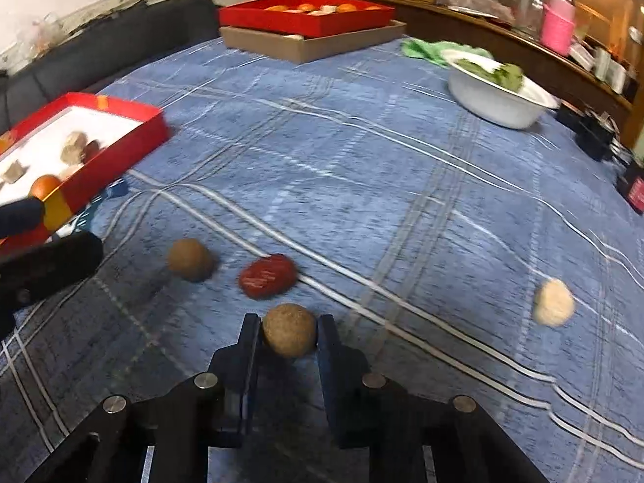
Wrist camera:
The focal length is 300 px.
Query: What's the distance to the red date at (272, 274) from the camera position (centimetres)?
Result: 13.4 cm.
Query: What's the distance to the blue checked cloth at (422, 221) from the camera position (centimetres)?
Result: 16.2 cm.
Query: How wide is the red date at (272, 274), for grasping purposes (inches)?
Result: 0.7 in.
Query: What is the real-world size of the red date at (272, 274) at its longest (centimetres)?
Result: 2.7 cm.
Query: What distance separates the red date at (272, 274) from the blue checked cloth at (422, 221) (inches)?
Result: 3.7 in.
